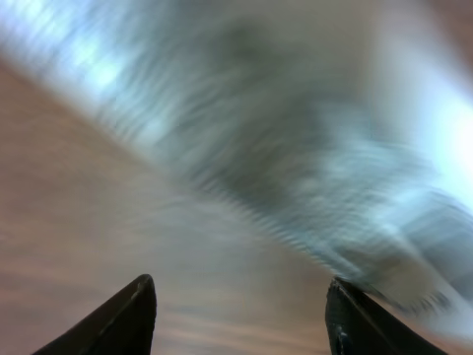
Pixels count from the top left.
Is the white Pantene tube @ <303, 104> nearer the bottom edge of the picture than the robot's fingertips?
No
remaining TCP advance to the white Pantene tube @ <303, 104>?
2.7 centimetres
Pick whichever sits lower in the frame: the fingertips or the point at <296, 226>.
The fingertips
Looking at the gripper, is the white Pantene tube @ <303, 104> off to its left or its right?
Right
